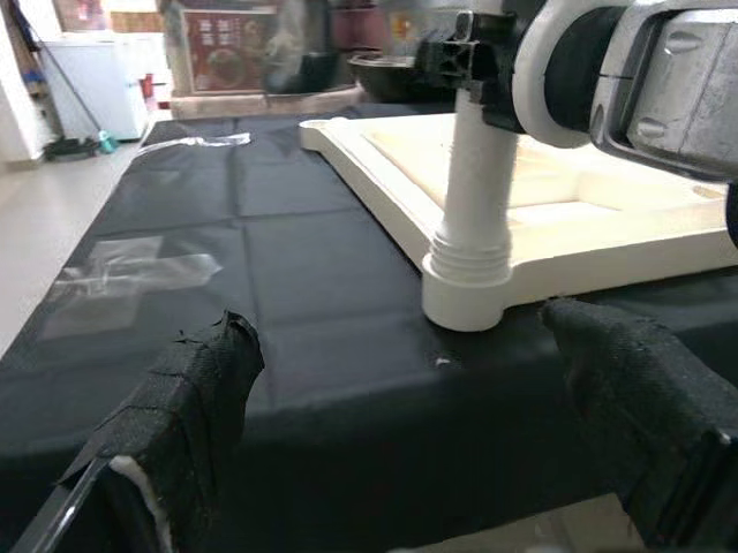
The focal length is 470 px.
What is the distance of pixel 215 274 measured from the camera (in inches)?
14.61

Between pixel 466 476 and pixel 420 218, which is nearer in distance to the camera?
pixel 466 476

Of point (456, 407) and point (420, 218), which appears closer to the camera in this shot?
point (456, 407)

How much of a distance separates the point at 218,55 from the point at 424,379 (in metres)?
1.20

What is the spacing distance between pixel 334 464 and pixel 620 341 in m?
0.20

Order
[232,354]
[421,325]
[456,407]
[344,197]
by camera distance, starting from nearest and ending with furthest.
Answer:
[232,354], [456,407], [421,325], [344,197]

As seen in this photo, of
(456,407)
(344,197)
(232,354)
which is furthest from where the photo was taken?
(344,197)

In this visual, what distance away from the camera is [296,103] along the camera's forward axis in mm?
1284

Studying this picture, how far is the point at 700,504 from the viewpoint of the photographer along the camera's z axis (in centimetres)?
6.1

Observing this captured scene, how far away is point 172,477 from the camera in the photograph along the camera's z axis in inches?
2.60

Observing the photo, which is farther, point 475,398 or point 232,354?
point 475,398

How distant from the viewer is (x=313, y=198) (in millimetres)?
518

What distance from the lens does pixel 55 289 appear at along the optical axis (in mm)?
351

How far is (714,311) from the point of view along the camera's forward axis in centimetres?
31.0

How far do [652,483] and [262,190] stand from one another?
0.52 meters

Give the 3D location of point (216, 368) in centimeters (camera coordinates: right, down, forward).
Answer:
(-2.7, 1.5, 8.1)

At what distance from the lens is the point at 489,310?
11.44 inches

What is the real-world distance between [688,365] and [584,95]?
0.467 feet

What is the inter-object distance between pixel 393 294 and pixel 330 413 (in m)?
0.12

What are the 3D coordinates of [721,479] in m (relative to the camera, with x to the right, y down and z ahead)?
(0.045, 0.026, 0.060)

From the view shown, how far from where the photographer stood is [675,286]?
33.7cm

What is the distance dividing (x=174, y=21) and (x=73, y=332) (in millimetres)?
1119

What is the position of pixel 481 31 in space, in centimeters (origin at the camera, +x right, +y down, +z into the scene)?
(4.8, -10.7, 20.1)
